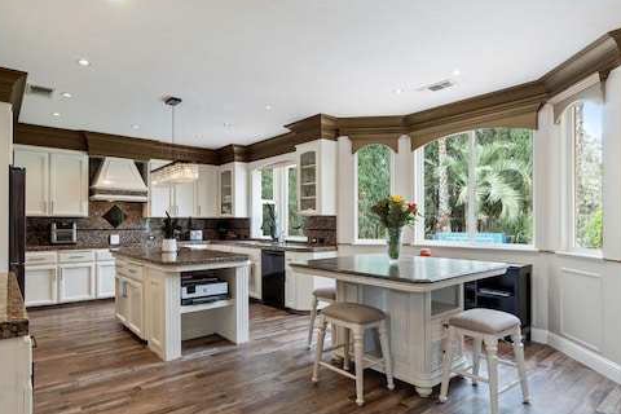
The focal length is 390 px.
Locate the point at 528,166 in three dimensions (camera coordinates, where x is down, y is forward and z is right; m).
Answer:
(-0.43, 4.29, 2.33)

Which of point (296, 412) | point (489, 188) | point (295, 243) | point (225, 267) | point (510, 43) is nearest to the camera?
point (296, 412)

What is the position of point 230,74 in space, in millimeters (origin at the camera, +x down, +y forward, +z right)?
(-1258, 3734, -766)

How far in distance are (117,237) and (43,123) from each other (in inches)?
80.2

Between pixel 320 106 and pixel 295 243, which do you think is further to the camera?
pixel 295 243

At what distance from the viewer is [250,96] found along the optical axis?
4384mm

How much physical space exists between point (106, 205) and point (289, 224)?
3.10m

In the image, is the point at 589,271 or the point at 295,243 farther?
the point at 295,243

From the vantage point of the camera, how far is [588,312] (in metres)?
3.40

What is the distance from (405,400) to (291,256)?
280 cm

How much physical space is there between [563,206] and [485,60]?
161 centimetres

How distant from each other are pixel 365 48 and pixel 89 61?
93.5 inches

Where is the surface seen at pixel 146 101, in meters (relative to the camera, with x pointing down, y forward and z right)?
(-1.22, 4.49, -1.91)

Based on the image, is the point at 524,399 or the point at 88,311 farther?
the point at 88,311

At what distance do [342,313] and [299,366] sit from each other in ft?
2.63

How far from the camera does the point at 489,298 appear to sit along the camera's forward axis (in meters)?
4.12

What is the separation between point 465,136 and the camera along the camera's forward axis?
4.85 meters

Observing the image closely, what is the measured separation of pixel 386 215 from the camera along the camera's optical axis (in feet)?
11.2

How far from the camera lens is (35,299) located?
205 inches

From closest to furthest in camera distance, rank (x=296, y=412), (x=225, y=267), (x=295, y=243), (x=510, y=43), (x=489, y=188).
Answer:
(x=296, y=412) → (x=510, y=43) → (x=225, y=267) → (x=489, y=188) → (x=295, y=243)

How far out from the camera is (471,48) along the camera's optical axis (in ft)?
10.7

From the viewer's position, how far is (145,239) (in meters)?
6.77

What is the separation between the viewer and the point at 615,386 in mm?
2924
